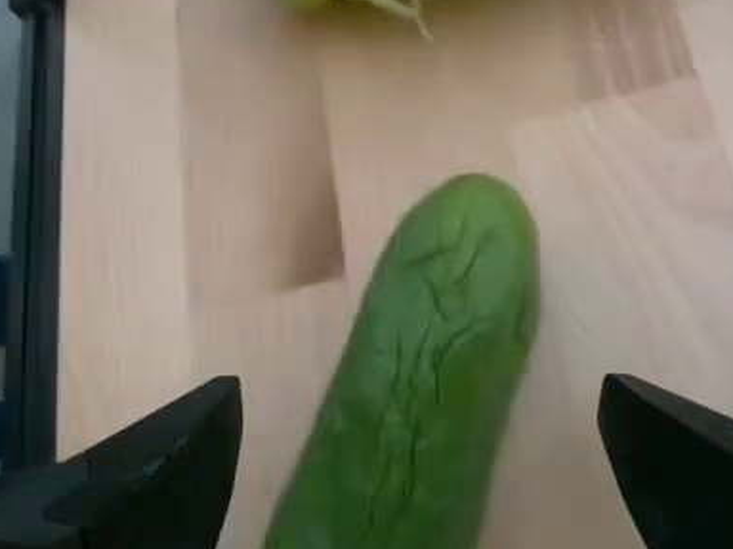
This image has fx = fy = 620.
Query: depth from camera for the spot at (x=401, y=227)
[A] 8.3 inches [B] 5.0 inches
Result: B
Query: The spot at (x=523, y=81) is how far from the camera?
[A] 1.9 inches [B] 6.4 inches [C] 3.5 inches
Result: B
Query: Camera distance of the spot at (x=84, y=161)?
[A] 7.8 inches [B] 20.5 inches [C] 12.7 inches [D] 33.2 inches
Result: A
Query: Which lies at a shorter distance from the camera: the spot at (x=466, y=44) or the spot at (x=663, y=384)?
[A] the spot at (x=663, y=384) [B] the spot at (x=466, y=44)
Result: A
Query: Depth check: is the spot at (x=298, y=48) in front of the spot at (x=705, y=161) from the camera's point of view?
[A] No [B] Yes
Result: A
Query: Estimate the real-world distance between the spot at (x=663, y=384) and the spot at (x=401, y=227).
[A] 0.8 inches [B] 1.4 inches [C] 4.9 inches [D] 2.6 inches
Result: D
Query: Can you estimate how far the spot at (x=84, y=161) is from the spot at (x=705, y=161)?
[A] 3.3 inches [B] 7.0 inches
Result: B
